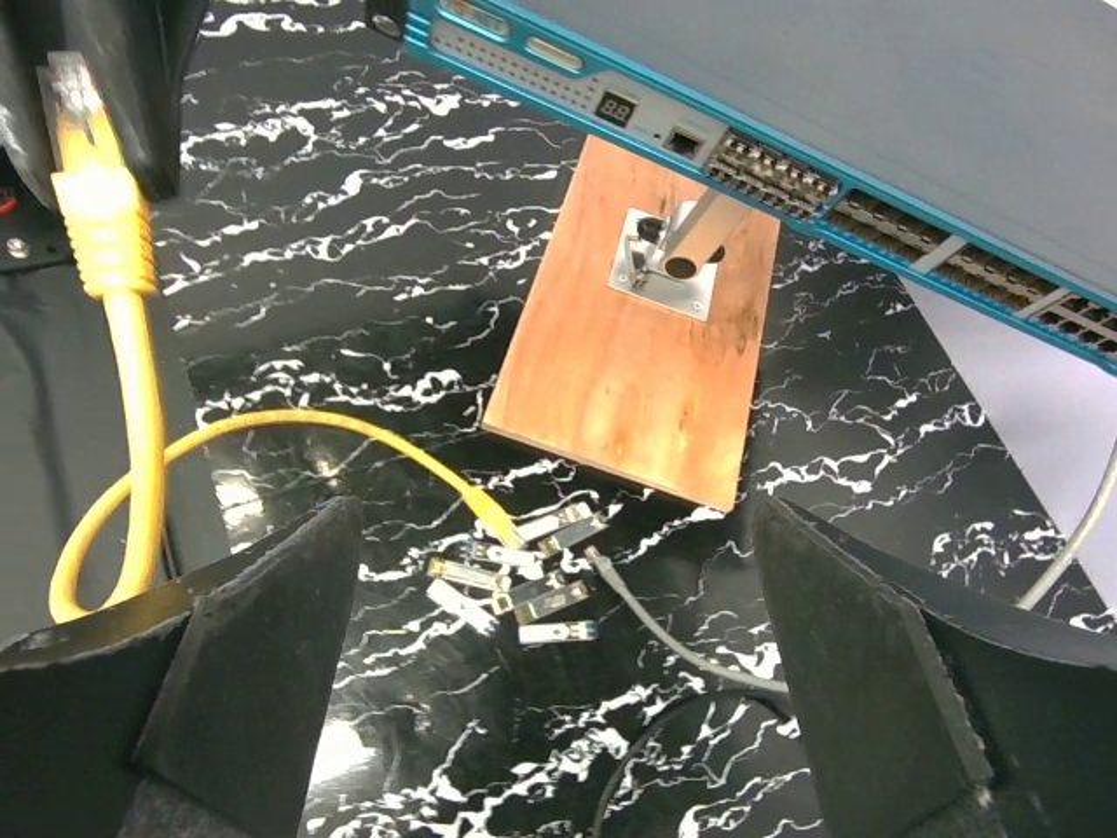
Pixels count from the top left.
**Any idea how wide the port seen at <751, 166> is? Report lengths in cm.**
2.3

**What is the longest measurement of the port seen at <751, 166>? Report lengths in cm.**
5.8

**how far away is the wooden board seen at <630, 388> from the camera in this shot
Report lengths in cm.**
59.8

